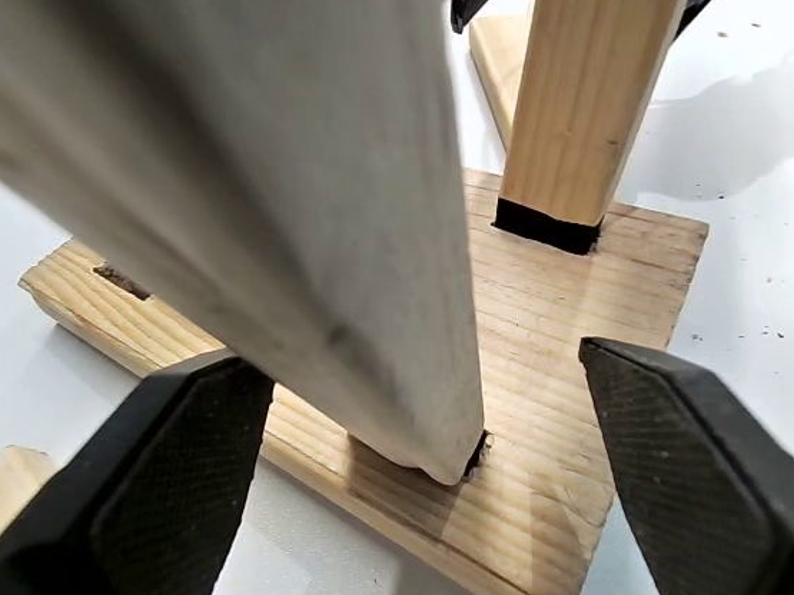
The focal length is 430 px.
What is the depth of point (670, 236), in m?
0.17
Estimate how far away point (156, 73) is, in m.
0.04
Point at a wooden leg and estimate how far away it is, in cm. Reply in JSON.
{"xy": [608, 9], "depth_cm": 11.4}
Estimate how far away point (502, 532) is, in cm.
10.9
